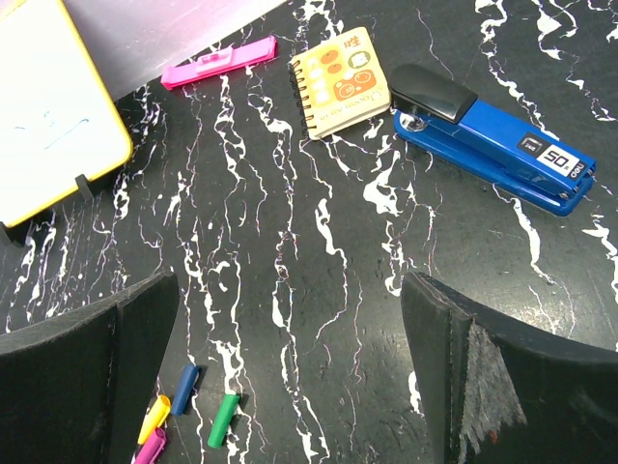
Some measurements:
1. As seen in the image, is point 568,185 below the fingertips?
No.
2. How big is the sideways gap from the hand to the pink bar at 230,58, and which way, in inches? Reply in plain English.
The TCP must translate sideways to align with the pink bar at 230,58, by 3.1 inches to the left.
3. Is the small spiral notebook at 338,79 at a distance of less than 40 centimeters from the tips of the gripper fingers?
yes
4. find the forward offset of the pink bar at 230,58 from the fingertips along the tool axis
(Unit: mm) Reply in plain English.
The fingertips would draw level with the pink bar at 230,58 after a forward move of 357 millimeters.
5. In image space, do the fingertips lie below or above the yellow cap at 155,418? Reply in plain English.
The fingertips appear above the yellow cap at 155,418 in the image.
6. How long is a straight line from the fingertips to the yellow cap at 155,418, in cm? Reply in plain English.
Measured at the fingertips, my distance to the yellow cap at 155,418 is 25.4 centimeters.
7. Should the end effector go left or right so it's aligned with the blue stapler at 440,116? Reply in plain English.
From the hand's current position, the blue stapler at 440,116 is to the right.
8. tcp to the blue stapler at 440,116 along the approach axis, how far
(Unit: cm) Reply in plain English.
Along the tool axis, the blue stapler at 440,116 sits beyond the tool tip by 14.1 centimeters.
